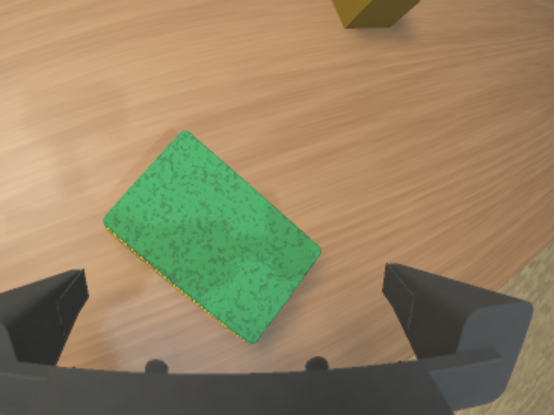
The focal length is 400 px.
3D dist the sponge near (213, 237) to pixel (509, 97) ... 0.341 m
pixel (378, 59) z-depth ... 0.295 m
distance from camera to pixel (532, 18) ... 0.419 m
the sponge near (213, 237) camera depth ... 0.191 m
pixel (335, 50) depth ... 0.281 m
